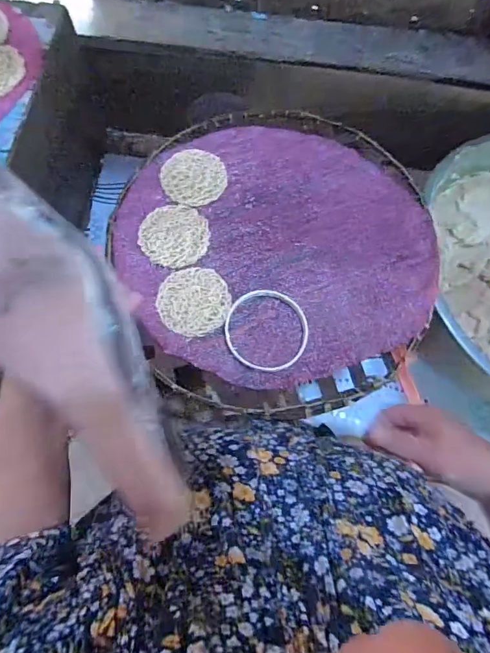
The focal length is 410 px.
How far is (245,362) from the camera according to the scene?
43.8cm

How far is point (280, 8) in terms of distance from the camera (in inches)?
28.66

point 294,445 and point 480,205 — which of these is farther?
point 480,205

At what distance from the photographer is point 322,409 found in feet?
1.406

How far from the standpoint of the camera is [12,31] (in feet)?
1.620

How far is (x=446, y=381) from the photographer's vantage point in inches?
25.40

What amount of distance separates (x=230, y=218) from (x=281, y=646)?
1.307ft

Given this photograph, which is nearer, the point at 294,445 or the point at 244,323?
the point at 294,445

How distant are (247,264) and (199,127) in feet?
0.670

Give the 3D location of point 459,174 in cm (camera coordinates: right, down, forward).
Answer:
(32.4, -23.6, 61.8)

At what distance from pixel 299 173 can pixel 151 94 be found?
365 mm

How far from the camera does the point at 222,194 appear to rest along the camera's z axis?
49.7 centimetres

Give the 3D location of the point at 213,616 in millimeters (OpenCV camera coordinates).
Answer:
(-16, 143, 221)

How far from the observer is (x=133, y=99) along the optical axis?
68.2 centimetres

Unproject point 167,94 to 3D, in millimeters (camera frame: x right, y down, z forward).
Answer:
(-139, -419, 696)

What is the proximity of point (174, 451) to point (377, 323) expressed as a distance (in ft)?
0.840

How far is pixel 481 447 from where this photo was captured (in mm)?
389

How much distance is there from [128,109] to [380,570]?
73.7cm

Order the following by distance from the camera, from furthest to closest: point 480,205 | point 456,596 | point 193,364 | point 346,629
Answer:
point 480,205 > point 193,364 > point 456,596 > point 346,629

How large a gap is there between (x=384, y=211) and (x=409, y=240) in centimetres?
4.6

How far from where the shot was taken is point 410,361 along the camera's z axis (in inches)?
26.60

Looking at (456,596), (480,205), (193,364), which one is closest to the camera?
(456,596)

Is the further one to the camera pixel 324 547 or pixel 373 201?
pixel 373 201
